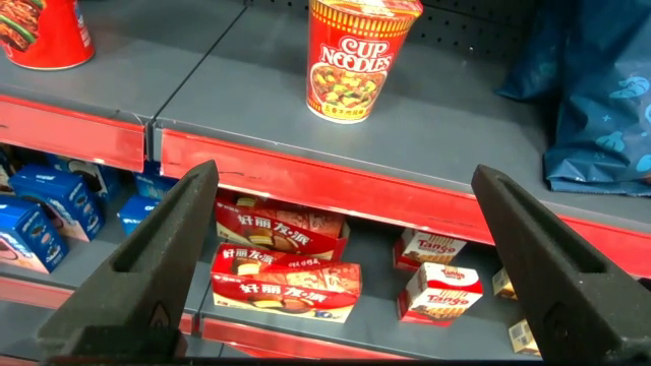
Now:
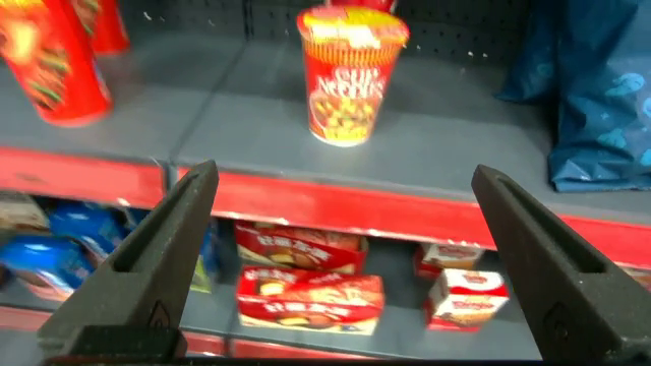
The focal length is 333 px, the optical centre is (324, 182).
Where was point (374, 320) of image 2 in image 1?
[349, 308]
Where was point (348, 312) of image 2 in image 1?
[324, 298]
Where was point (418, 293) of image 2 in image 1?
[395, 284]
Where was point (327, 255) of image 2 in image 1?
[307, 240]
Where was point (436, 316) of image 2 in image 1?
[411, 308]
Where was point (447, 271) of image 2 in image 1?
[426, 265]
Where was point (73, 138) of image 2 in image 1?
[46, 85]
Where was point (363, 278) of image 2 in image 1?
[343, 265]
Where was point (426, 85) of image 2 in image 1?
[427, 74]
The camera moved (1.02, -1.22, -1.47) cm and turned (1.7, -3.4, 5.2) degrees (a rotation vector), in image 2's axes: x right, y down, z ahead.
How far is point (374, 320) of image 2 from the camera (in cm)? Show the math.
Same point in image 1: (349, 308)
Lens distortion: small
Corrected for the turn = (349, 308) rotated by (-1.7, 3.4, -5.2) degrees = (381, 317)
Shift in x = 381 - 374 = 7 px, too small to triangulate
Depth ≈ 54.7 cm
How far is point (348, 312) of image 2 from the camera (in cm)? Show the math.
Same point in image 1: (324, 298)
Lens distortion: small
Corrected for the turn = (324, 298) rotated by (-1.7, 3.4, -5.2) degrees = (355, 308)
Shift in x = 355 - 348 = 7 px, too small to triangulate
Depth ≈ 53.4 cm
